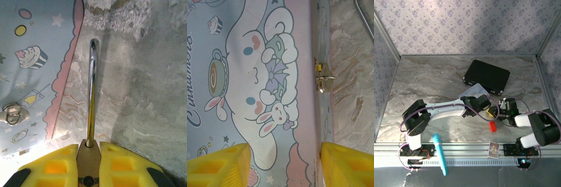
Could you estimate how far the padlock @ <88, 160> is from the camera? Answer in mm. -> approximately 75 millimeters
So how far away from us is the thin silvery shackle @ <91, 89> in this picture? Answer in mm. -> approximately 85 millimeters
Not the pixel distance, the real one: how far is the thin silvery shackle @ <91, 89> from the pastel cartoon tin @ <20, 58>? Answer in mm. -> approximately 44 millimeters
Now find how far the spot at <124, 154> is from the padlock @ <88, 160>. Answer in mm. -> approximately 18 millimeters
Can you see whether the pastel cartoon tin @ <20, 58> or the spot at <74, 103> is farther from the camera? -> the spot at <74, 103>
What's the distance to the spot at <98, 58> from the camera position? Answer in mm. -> approximately 84 millimeters
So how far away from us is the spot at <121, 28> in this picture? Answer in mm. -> approximately 69 millimeters
